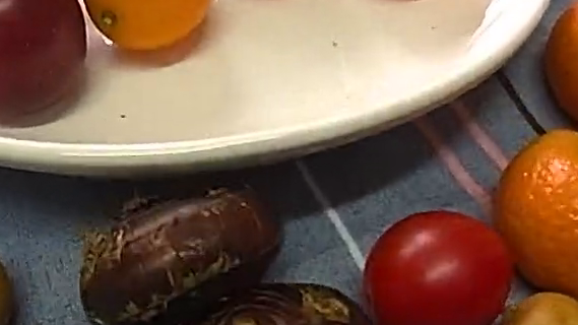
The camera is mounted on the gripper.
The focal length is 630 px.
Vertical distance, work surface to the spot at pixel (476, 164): 0.0 cm
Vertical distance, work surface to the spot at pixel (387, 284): 1.7 cm
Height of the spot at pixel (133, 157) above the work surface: 3.2 cm
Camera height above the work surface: 12.3 cm
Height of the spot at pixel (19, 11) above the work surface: 3.7 cm
